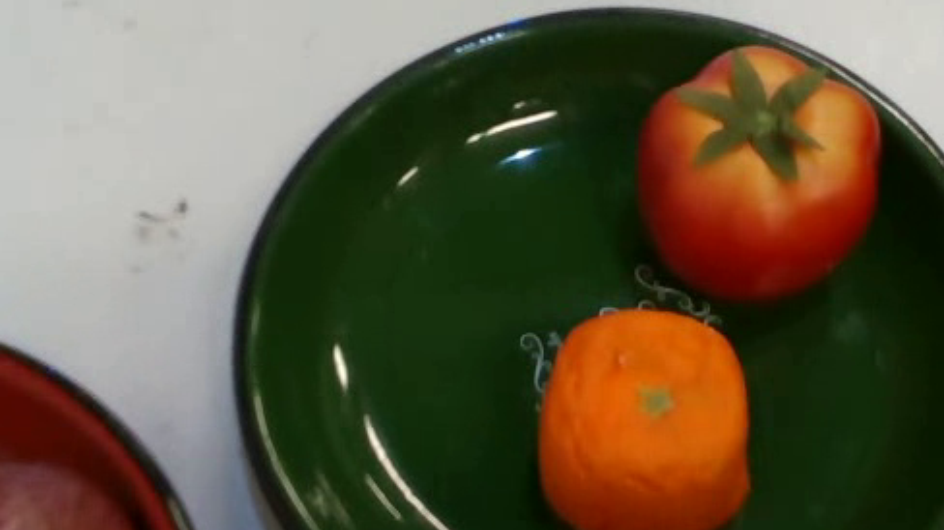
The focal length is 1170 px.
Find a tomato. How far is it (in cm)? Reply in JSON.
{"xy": [759, 153], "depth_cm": 32.6}
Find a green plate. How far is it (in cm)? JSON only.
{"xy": [453, 225], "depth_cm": 38.4}
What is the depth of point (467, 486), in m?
0.34
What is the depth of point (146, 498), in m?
0.31
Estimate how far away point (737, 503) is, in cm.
32.6
